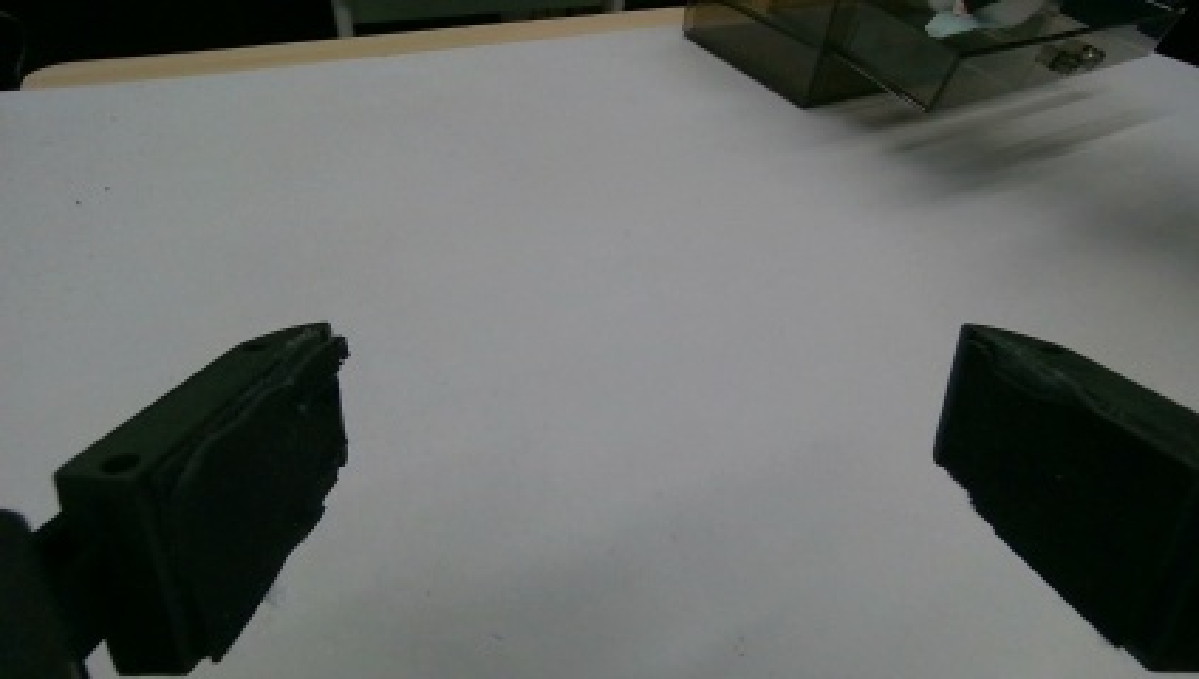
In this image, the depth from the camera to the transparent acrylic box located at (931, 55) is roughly 30.6cm.
